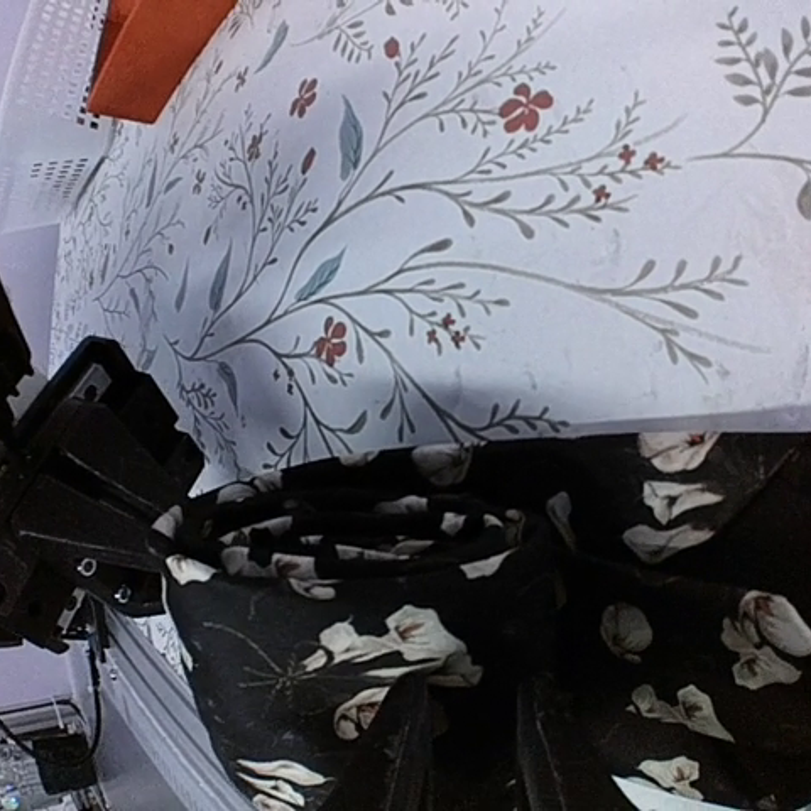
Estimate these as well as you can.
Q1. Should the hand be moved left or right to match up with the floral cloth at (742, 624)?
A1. Right.

